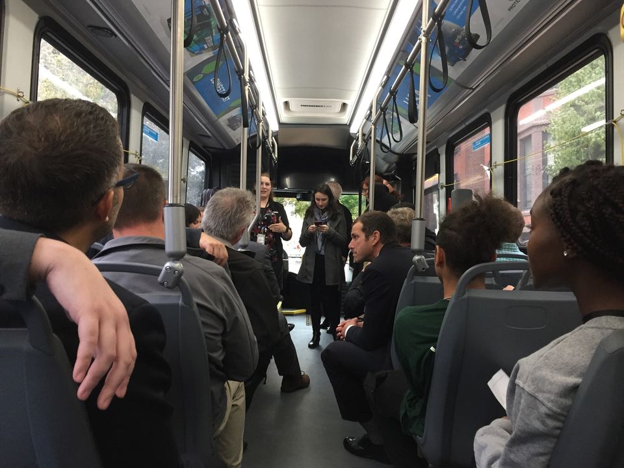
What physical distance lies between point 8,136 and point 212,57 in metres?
3.34

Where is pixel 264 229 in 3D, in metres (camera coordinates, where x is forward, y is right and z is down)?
(4.07, -0.45, -0.05)

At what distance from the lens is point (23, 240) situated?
53cm

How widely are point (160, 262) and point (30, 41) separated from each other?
1871 millimetres

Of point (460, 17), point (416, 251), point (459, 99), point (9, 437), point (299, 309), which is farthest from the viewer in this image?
point (299, 309)

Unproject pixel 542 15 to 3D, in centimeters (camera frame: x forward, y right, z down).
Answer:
(267, 142, -135)

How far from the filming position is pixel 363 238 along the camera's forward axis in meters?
2.71

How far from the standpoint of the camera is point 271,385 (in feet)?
10.4

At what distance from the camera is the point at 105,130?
0.80 m

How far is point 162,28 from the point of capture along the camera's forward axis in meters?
3.00

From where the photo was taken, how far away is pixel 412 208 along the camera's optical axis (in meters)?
3.58

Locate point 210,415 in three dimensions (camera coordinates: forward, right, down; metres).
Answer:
(1.33, -0.31, 0.56)

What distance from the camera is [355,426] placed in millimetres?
2580

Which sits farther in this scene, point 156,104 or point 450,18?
point 156,104

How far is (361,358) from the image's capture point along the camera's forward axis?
7.17 feet

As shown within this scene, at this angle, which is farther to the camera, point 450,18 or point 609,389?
point 450,18

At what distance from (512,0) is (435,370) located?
7.77 feet

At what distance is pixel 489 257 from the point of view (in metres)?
1.54

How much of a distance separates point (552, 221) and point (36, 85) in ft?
8.95

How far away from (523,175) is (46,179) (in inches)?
144

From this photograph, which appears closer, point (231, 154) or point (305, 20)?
point (305, 20)

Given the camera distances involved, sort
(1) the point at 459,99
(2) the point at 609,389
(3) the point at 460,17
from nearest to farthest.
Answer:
(2) the point at 609,389
(3) the point at 460,17
(1) the point at 459,99

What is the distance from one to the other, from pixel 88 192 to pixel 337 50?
353 cm
